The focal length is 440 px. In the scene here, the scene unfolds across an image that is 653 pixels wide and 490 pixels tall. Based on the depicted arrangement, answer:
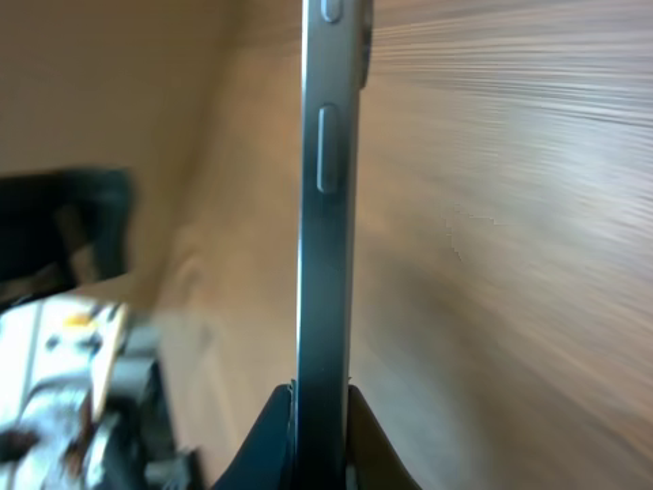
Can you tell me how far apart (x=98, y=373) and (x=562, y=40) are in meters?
2.24

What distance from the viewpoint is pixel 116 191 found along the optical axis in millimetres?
209

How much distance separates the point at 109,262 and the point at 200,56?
0.55 meters

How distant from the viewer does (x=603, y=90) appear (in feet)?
0.59

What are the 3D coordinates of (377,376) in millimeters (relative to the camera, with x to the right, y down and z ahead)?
(31, 80, 268)

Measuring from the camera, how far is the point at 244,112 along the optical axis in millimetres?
555

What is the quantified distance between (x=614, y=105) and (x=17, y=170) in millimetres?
729

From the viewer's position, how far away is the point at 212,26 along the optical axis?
26.45 inches

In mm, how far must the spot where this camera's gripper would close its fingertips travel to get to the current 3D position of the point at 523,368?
130

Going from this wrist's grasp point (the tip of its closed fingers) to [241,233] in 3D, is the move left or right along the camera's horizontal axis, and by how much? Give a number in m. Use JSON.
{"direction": "left", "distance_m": 0.095}

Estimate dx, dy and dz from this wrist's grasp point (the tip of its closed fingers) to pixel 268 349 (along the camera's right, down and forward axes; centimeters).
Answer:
(-5.1, 5.9, 30.3)

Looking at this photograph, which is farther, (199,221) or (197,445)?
(199,221)

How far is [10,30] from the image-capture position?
0.56m

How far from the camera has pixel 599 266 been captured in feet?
0.56

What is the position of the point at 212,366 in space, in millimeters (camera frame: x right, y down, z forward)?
(-133, 142, 512)

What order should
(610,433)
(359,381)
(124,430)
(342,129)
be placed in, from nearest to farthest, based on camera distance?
1. (342,129)
2. (610,433)
3. (359,381)
4. (124,430)

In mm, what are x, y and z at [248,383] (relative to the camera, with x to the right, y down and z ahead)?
(-76, 133, 424)

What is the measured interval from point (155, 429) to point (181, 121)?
2050mm

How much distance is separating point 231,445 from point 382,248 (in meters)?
0.28

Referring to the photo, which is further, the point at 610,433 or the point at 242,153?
the point at 242,153

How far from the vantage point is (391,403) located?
0.835 ft

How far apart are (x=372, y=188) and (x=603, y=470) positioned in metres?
0.20

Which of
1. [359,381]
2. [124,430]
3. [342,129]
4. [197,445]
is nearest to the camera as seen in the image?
[342,129]

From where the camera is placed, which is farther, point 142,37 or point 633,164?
point 142,37

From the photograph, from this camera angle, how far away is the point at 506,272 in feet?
0.67

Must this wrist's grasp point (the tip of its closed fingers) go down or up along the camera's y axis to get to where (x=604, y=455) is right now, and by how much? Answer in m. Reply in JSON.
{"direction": "down", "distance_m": 0.041}

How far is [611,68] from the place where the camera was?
18.0 cm
